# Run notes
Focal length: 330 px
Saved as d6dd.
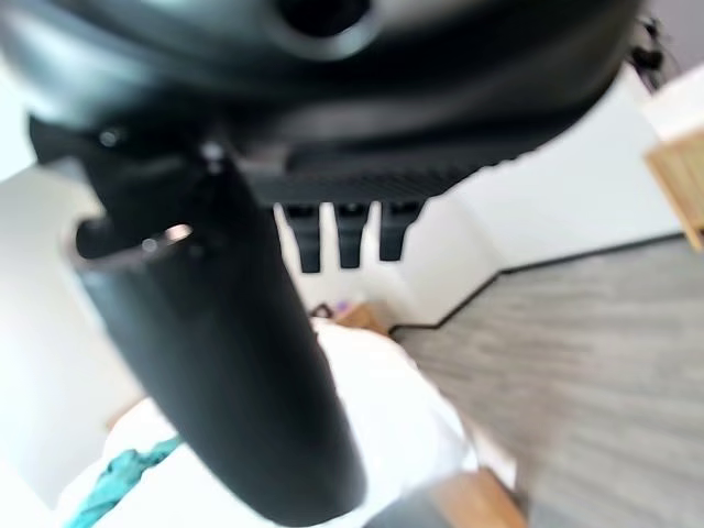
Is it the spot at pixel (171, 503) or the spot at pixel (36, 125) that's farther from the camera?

The spot at pixel (171, 503), by depth.

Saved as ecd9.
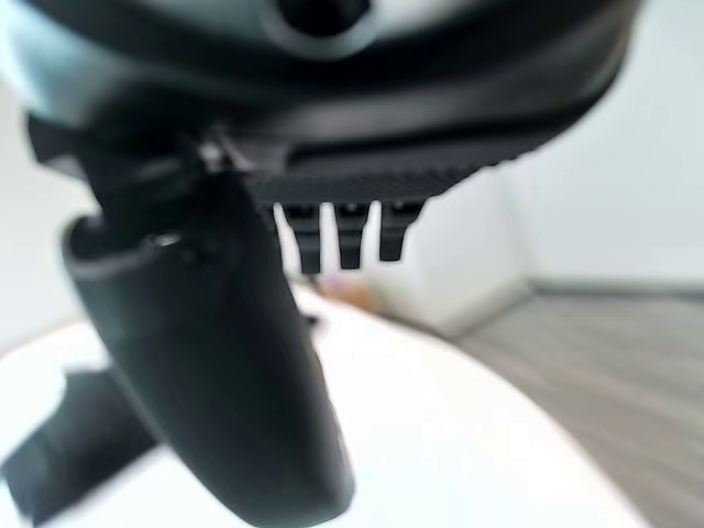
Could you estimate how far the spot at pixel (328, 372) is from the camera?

The spot at pixel (328, 372) sits about 13.5 inches away.

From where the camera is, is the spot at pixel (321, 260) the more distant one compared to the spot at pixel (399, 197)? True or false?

true

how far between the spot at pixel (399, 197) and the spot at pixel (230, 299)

1.9 inches

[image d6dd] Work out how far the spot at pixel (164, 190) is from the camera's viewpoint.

Approximately 2.4 inches.

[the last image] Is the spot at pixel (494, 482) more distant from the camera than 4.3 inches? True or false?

true

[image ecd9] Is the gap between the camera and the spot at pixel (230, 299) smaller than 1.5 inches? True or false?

false

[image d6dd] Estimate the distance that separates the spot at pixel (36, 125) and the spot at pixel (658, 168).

That's roughly 71.1 inches.

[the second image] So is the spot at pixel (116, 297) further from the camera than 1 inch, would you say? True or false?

true

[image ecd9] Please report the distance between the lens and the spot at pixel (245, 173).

That's 2.5 inches.

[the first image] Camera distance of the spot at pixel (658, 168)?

It's about 50.7 inches away.

